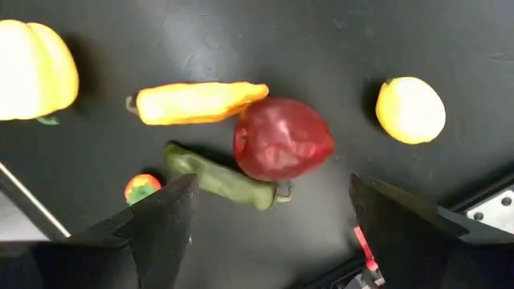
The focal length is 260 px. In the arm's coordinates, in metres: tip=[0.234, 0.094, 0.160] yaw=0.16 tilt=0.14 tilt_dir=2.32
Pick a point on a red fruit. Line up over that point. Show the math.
Red fruit: pixel (281, 139)
Spot straight below the gripper: (278, 132)
Offset right in the image ≈ 0.002 m
Offset up in the image ≈ -0.005 m
Image right, in the arm's axes = (cos(yaw), sin(yaw)) = (cos(0.16), sin(0.16)) = (0.987, 0.159)
Image up, in the arm's axes = (-sin(yaw), cos(yaw)) = (-0.159, 0.987)
Move = offset right × image right + offset up × image up = 0.002 × (0.987, 0.159) + (-0.005) × (-0.159, 0.987) = (0.003, -0.005) m
Goal = tip + move = (0.234, 0.094) + (0.003, -0.005) = (0.237, 0.089) m
Distance to move = √(0.003² + (-0.005)²) = 0.006 m
Lined up before moving (within 0.02 m)? 0.006 < 0.02, so yes
